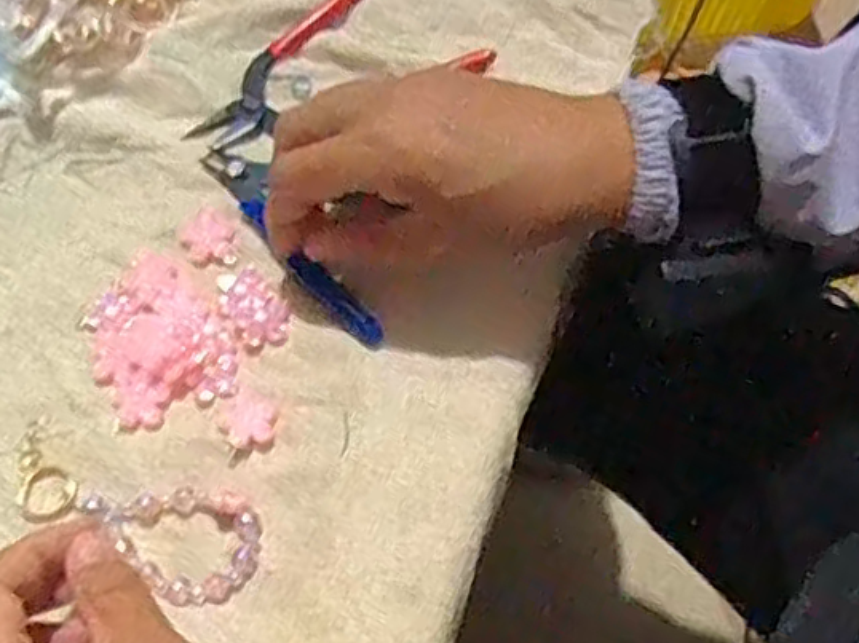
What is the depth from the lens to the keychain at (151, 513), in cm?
36.8
